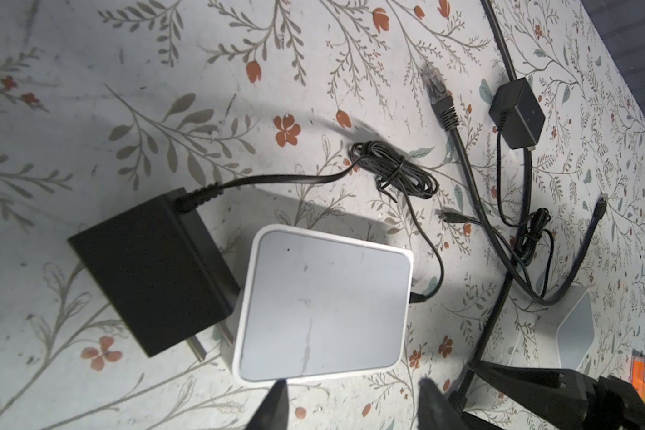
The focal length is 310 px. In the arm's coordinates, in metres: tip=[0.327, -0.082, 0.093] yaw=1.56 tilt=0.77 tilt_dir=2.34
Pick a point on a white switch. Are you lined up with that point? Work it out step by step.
White switch: at (322, 303)
Where the gripper would land, going straight down: (275, 344)
Offset right in the image: about 0.024 m
Offset up in the image: about 0.015 m
Image right, in the arm's axes = (cos(yaw), sin(yaw)) = (cos(1.56), sin(1.56)) = (0.011, 1.000)
Image up, in the arm's axes = (-sin(yaw), cos(yaw)) = (-1.000, 0.011)
Move = offset right * image right + offset up * image up = 0.024 * (0.011, 1.000) + 0.015 * (-1.000, 0.011) = (-0.015, 0.024) m
New position = tip + move = (0.327, -0.082) + (-0.015, 0.024) = (0.312, -0.058) m
Distance to move = sqrt((-0.015)^2 + 0.024^2) = 0.028 m
Lined up (within 0.02 m)? 0.028 >= 0.02, so no
